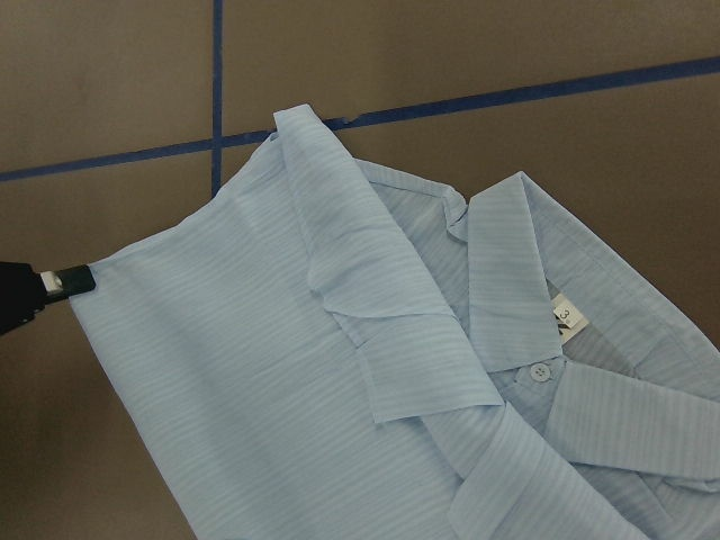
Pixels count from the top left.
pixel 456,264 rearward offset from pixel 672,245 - 4.7 cm
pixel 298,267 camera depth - 40.5 cm
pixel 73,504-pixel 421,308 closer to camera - pixel 421,308
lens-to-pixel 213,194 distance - 44.7 cm
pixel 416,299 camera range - 35.2 cm
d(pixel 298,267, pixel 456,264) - 12.3 cm
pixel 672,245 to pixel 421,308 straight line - 15.7 cm
